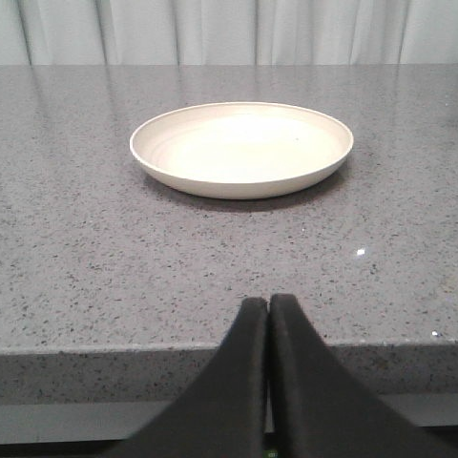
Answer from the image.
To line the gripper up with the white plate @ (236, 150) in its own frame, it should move 2.2cm left and 4.2cm down.
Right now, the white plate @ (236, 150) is 34.4cm from the gripper tips.
